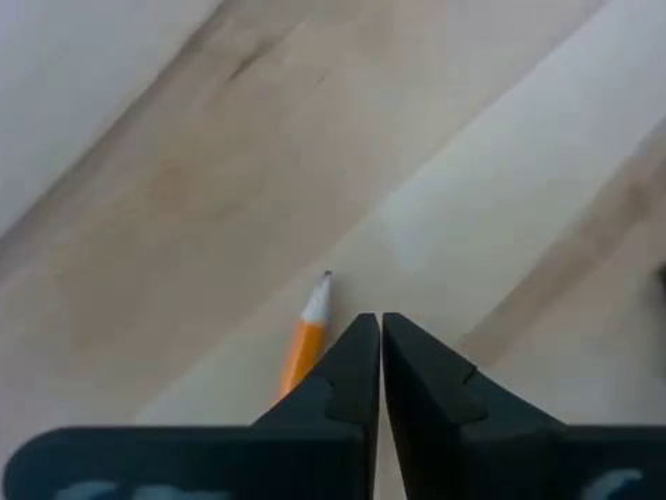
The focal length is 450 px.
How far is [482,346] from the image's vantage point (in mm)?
129

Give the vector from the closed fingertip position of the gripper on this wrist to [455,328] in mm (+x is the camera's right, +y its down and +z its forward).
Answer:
(23, 2, 17)

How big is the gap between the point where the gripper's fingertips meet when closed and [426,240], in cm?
2.8

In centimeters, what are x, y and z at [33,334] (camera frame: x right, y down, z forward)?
(-7.2, 2.0, 10.8)

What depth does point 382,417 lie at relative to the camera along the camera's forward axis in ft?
0.413

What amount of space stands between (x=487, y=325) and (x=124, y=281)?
0.098 metres

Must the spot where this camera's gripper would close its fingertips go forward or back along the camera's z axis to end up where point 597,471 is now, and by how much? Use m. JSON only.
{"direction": "back", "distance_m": 0.074}

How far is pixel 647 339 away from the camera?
0.451 feet

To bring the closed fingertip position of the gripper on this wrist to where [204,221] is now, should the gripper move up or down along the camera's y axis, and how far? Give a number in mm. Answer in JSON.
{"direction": "up", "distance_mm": 27}

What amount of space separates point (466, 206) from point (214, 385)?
0.269 ft

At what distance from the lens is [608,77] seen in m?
0.120

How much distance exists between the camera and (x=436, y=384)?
69mm

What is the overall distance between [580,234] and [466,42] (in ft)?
0.204

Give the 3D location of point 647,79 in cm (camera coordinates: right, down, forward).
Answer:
(8.7, -4.7, 12.2)

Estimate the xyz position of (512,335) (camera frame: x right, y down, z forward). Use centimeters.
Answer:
(5.2, 2.5, 12.9)

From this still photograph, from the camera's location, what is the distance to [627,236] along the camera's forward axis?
13.0cm

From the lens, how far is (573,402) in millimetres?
137

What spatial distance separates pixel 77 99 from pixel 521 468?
0.361ft

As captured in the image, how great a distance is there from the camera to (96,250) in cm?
10.7

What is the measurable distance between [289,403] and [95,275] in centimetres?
7.0

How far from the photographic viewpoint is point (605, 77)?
120 mm

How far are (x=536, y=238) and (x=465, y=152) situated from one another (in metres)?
0.033

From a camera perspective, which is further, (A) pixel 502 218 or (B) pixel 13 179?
(A) pixel 502 218
